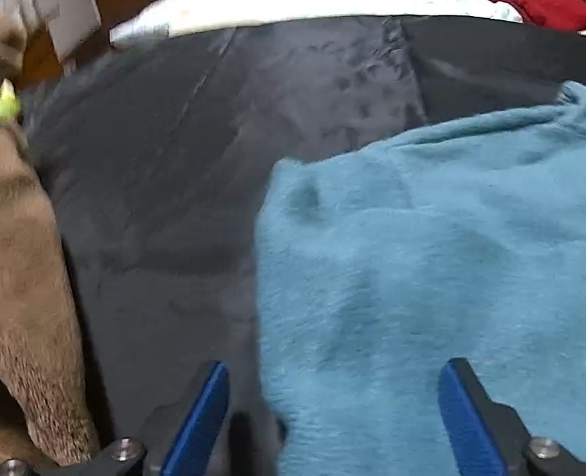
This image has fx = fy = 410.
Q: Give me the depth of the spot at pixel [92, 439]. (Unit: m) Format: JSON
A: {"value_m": 0.114}
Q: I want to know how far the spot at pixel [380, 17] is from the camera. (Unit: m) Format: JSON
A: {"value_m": 0.361}
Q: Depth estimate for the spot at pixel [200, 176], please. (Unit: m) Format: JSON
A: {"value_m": 0.226}
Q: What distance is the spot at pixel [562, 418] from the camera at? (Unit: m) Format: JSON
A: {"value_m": 0.098}
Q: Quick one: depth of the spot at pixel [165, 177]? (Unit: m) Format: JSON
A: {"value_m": 0.231}
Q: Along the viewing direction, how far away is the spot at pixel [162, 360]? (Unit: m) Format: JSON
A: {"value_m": 0.151}
